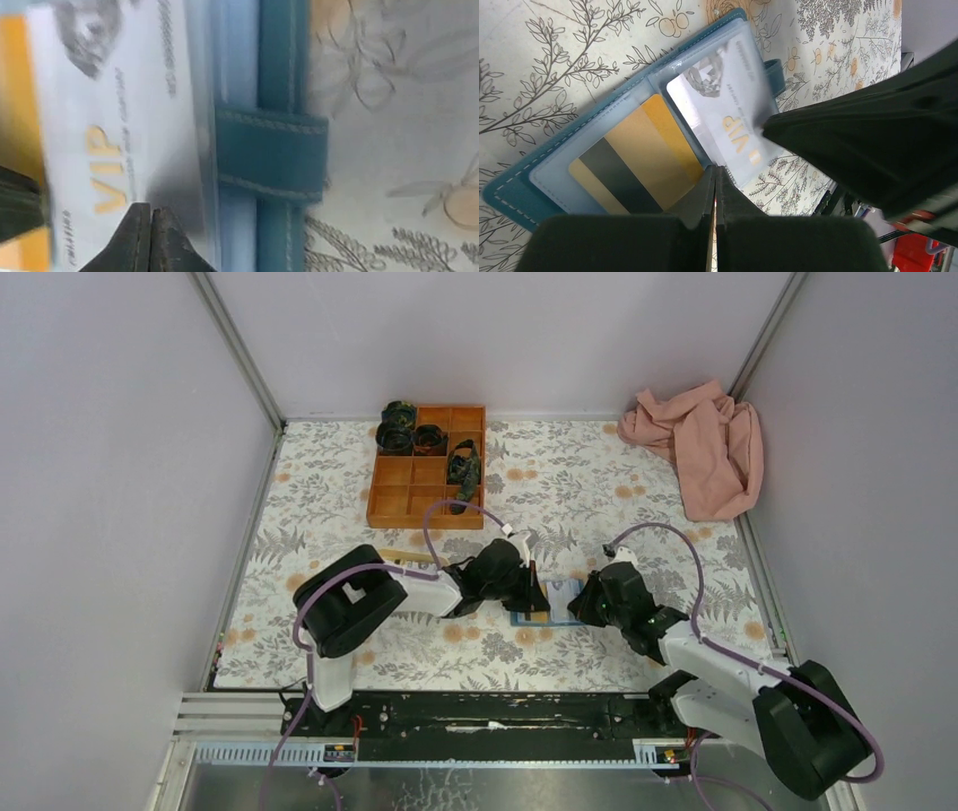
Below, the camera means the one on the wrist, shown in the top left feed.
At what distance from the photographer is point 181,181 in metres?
0.151

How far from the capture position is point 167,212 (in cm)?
13.4

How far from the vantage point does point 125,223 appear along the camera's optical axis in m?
0.123

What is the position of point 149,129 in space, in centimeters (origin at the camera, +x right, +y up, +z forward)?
(-2.5, 0.2, 15.0)

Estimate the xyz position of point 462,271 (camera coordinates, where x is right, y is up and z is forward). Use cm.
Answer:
(5.4, -3.3, 14.2)

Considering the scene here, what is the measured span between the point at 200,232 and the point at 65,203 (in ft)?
0.148

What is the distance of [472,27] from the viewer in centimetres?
13.4

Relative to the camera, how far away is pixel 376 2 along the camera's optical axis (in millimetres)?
139

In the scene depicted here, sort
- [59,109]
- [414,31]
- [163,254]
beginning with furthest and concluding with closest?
1. [59,109]
2. [414,31]
3. [163,254]

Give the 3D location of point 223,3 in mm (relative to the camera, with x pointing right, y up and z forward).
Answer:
(-5, 34, 142)

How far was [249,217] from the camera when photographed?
0.500ft

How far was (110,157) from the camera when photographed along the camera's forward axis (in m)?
0.155

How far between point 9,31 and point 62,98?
1.16 inches

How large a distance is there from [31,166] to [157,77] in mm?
56

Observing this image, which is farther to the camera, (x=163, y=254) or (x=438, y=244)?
(x=438, y=244)

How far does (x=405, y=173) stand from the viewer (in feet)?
0.468

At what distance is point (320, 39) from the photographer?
0.145 metres

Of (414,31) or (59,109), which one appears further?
(59,109)

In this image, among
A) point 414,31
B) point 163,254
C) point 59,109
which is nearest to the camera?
point 163,254

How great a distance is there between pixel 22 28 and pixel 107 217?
64mm

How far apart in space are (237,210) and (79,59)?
0.062m
